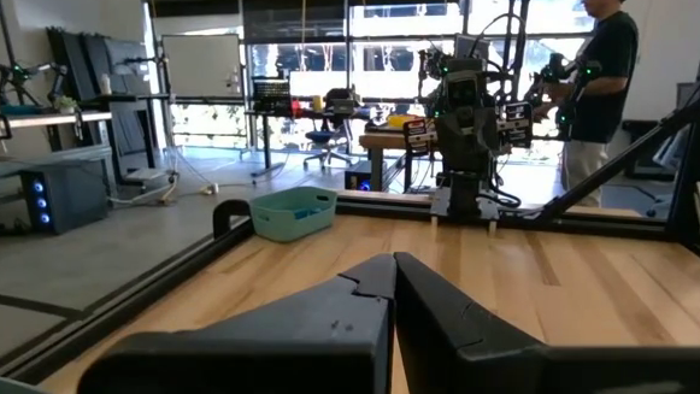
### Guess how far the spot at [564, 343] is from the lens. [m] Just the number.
0.396

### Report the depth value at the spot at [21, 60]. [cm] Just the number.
358.3

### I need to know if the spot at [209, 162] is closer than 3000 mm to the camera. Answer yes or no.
no

